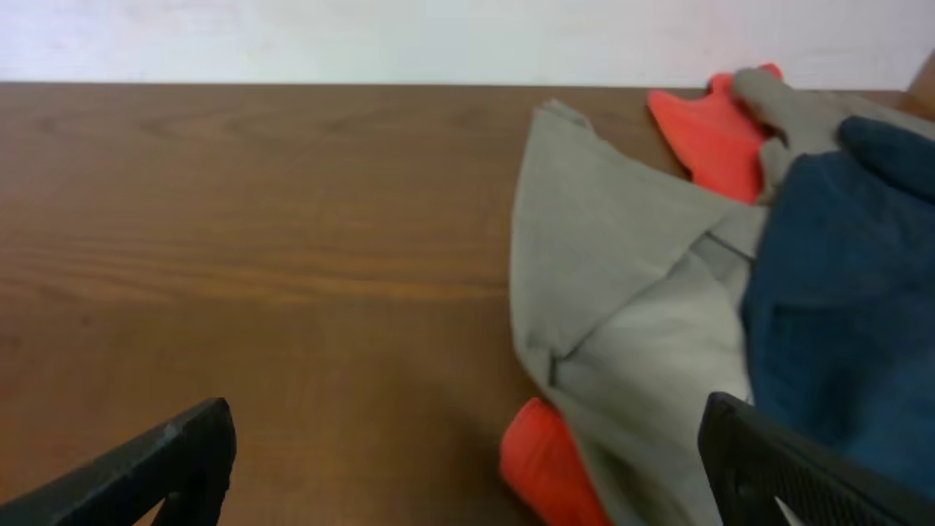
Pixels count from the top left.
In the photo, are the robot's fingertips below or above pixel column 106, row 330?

In the photo, the robot's fingertips are below pixel column 106, row 330.

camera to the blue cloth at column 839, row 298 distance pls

Approximately 11 inches.

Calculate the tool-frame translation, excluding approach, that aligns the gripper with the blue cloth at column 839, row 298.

Shift 9 inches right and 3 inches down.

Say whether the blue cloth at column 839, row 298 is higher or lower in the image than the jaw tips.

In the image, the blue cloth at column 839, row 298 appears higher than the jaw tips.

